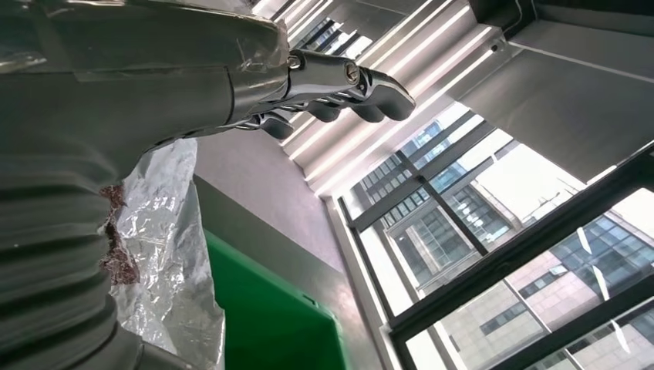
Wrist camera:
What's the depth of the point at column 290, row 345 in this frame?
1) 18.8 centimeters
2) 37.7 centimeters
2)
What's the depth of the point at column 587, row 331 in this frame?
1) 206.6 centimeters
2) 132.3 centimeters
1)
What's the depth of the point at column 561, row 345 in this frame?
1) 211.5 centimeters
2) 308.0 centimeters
1)
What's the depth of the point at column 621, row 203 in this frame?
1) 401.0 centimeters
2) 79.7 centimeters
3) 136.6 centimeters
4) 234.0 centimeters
4)
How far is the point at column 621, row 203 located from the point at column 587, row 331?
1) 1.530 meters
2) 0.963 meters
2)
